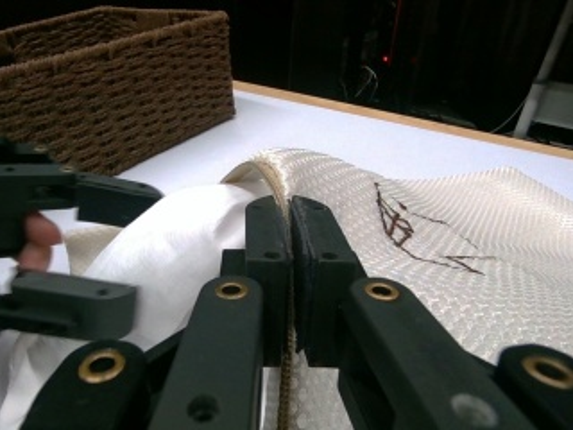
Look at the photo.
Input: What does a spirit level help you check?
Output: It helps you check whether a surface is perfectly horizontal or vertical.
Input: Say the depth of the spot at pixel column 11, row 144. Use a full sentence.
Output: Along the camera's viewing axis, the spot at pixel column 11, row 144 is 6.8 inches out.
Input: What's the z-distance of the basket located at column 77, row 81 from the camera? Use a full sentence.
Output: The basket located at column 77, row 81 has a depth from the camera of 12.8 inches.
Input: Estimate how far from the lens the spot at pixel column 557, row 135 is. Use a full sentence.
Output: The estimated depth of the spot at pixel column 557, row 135 from the camera is 58.4 inches.
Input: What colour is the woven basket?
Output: Brown
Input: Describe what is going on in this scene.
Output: A black gripper is pinching the edge of some pale fabric on a white table. A woven container stands behind it on the left, and part of another gripper with a fingertip beside it shows at the left edge. The background is dark, with a small red light.
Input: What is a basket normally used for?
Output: It is normally used for holding, storing or carrying things.
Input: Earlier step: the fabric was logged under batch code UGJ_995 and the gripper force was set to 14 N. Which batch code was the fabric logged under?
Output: The fabric was logged under batch code UGJ_995.
